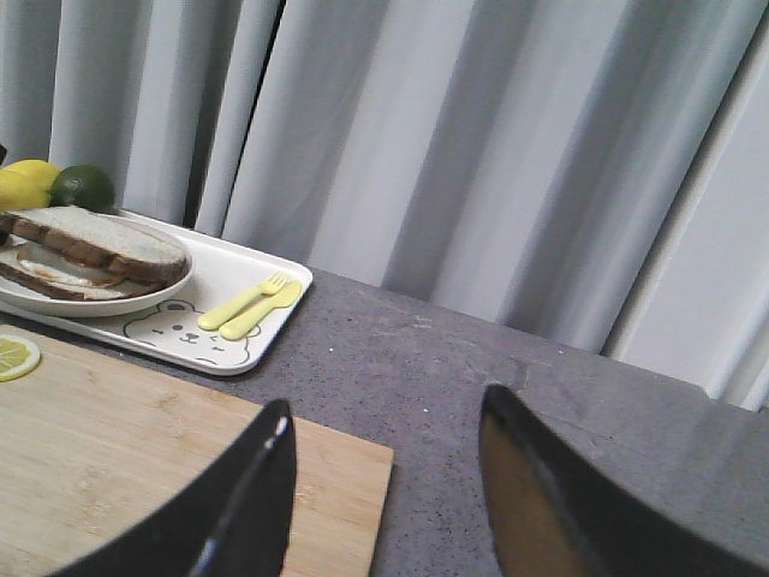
To line the gripper up with the wooden cutting board at (105, 435), it needs to move 19 cm to the left.
Aligning the TCP with the lemon at (19, 354) requires a shift to the left.
The remaining forward travel before the fingers are even with the lemon at (19, 354) is 29 cm.
